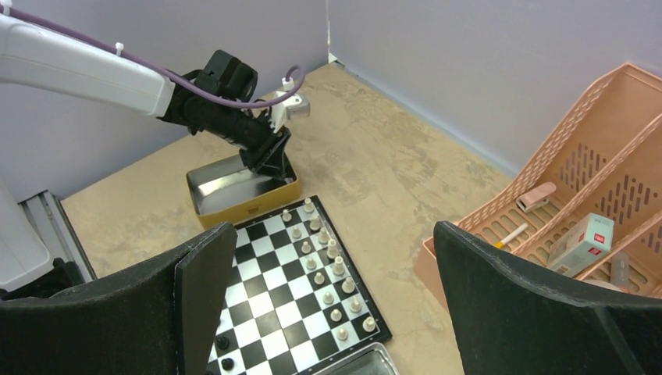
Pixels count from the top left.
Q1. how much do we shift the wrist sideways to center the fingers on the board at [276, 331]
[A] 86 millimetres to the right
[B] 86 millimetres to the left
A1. [B]

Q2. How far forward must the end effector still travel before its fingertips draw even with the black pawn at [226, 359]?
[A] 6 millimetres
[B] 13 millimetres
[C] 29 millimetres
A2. [C]

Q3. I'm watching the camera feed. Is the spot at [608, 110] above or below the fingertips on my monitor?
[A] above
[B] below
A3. [A]

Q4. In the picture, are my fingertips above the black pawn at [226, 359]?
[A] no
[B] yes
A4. [B]

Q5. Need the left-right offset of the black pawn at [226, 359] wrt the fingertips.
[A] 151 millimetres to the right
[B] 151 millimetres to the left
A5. [B]

